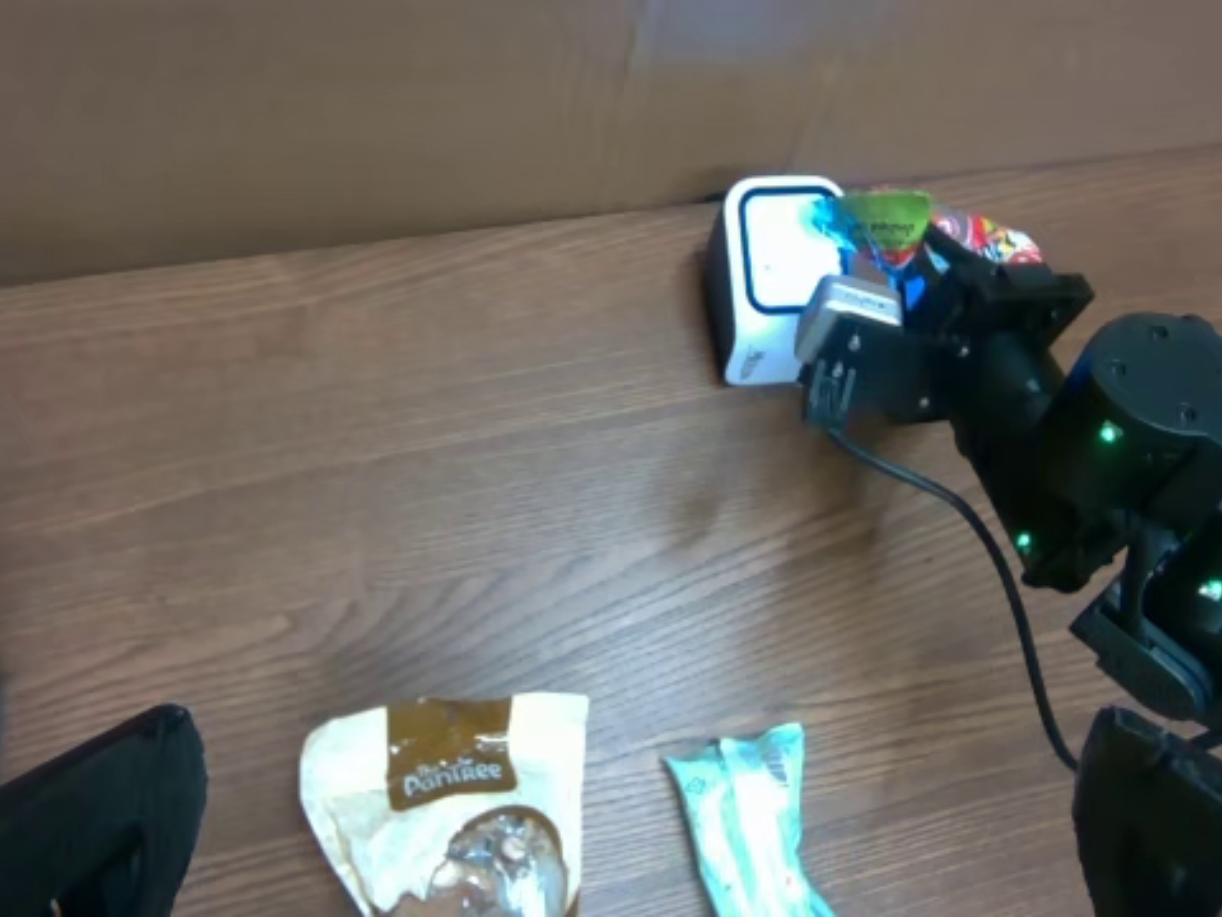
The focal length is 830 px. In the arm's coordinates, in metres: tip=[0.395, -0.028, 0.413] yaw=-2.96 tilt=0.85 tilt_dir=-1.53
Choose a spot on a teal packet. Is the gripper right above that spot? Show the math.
Teal packet: at (739, 780)
Going straight down, the gripper lands at: (508, 784)
Error right in the image ≈ 0.135 m
Error up in the image ≈ 0.004 m
Image right, in the arm's axes = (cos(yaw), sin(yaw)) = (cos(-2.96), sin(-2.96)) = (-0.984, -0.181)
Image up, in the arm's axes = (-sin(yaw), cos(yaw)) = (0.181, -0.984)
Move = error right × image right + error up × image up = 0.135 × (-0.984, -0.181) + 0.004 × (0.181, -0.984) = (-0.132, -0.028) m
Goal = tip + move = (0.395, -0.028) + (-0.132, -0.028) = (0.263, -0.056) m
Length of the move = √((-0.132)² + (-0.028)²) = 0.135 m
Lined up (within 0.02 m)? 0.135 ≥ 0.02, so no
